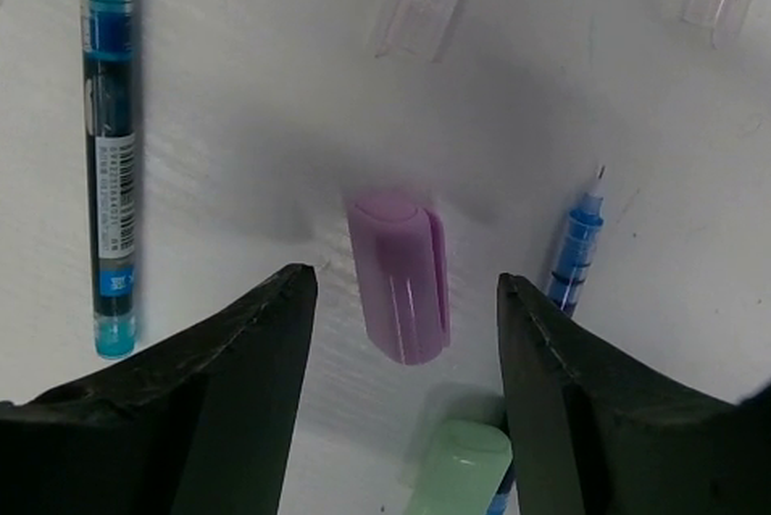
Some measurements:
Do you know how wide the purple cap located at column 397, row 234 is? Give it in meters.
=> Close to 0.022 m.
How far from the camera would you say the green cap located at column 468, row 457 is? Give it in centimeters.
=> The green cap located at column 468, row 457 sits about 18.3 cm away.
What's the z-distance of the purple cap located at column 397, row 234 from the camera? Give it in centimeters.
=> Approximately 14.6 cm.
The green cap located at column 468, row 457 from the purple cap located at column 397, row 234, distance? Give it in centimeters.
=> 7.8 cm
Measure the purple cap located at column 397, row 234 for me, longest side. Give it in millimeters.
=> It's about 43 mm long.
